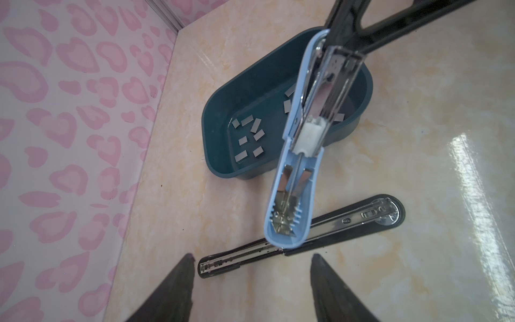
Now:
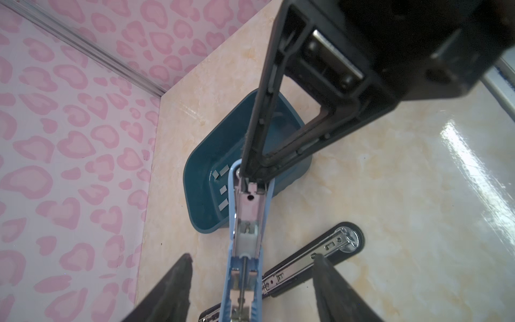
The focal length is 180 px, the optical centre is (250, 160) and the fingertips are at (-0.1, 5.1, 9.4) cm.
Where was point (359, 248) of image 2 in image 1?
[396, 223]
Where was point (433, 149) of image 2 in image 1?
[511, 134]
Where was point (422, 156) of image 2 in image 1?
[496, 139]
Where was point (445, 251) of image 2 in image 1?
[500, 241]
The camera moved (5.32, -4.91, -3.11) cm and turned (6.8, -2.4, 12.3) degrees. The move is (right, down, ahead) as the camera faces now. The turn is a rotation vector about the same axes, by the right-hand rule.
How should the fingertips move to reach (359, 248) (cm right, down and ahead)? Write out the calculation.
Match in image 1: (396, 223)
Lens distortion: small
Without the rotation = (396, 223) rotated by (-6.8, 2.4, -12.3) degrees = (429, 214)
Shift in x = 429 - 359 = 70 px
Pixels from centre = 429 - 250 = 179 px
Depth = (focal length · move right - pixels from centre · move ahead) / shift = (180 · 5.32 - 179 · (-3.11)) / 70 = (957.6 - (-556.69)) / 70 = 1514.29 / 70 = 21.6 cm
Right of the camera ≈ 13.0 cm
Down from the camera ≈ 9.9 cm
Offset = (right, down, depth) - fingertips = (13.0, 9.9, 21.6) - (-0.1, 5.1, 9.4) = (13.1, 4.8, 12.2) cm
Is that point where the fingertips would close? no
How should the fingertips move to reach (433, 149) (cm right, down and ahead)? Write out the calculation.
Match in image 1: (511, 134)
Lens distortion: small
Without the rotation = (511, 134) rotated by (-6.8, 2.4, -12.3) degrees = (518, 97)
Shift in x = 518 - 433 = 85 px
Pixels from centre = 518 - 250 = 268 px
Depth = (focal length · move right - pixels from centre · move ahead) / shift = (180 · 5.32 - 268 · (-3.11)) / 85 = (957.6 - (-833.48)) / 85 = 1791.08 / 85 = 21.1 cm
Right of the camera = (x - centre x) · depth / focal length = (433 - 250) · 21.1 / 180 = 21.5 cm
Down from the camera = (y - centre y) · depth / focal length = (149 - 160) · 21.1 / 180 = -1.3 cm
Offset = (right, down, depth) - fingertips = (21.5, -1.3, 21.1) - (-0.1, 5.1, 9.4) = (21.6, -6.4, 11.7) cm
Is that point where the fingertips would close? no
